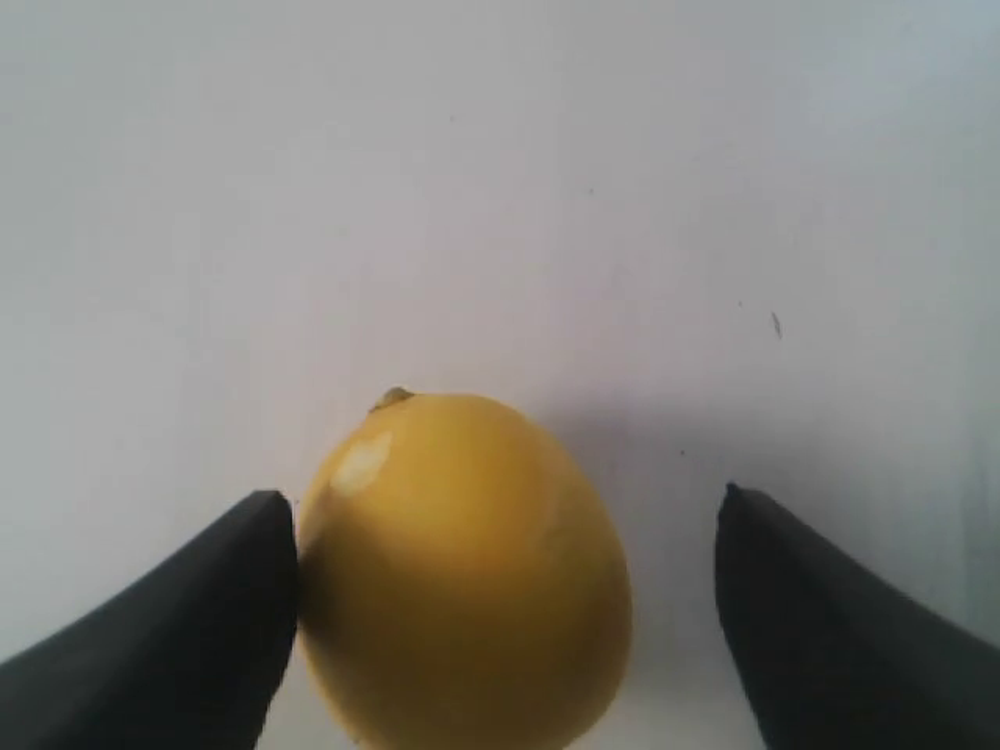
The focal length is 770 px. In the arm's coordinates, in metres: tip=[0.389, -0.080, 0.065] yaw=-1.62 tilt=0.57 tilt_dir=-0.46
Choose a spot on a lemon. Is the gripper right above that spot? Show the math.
Lemon: pixel (471, 585)
Going straight down, the gripper lands at: (508, 545)
Error right in the picture ≈ -0.008 m
Error up in the picture ≈ -0.004 m
Picture right, in the arm's axes = (cos(yaw), sin(yaw)) = (cos(-1.62), sin(-1.62)) = (-0.049, -0.999)
Picture up, in the arm's axes = (-sin(yaw), cos(yaw)) = (0.999, -0.049)
Move = error right × picture right + error up × picture up = -0.008 × (-0.049, -0.999) + (-0.004) × (0.999, -0.049) = (-0.004, 0.008) m
New position = tip + move = (0.389, -0.080) + (-0.004, 0.008) = (0.385, -0.072) m
Length of the move = √((-0.004)² + 0.008²) = 0.009 m
Lined up (within 0.02 m)? 0.009 < 0.02, so yes
